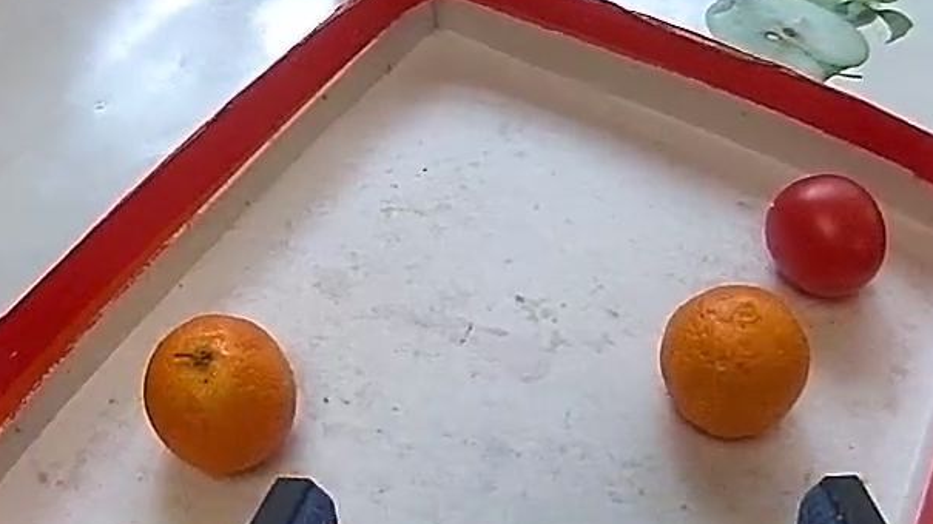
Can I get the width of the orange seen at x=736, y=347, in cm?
3.4 centimeters
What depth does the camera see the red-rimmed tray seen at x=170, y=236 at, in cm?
23.5 centimeters
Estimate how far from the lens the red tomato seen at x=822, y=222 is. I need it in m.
0.238 meters
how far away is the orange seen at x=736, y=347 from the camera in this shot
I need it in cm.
20.7 centimeters
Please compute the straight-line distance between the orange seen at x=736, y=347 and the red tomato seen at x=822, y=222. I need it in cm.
5.1 centimeters
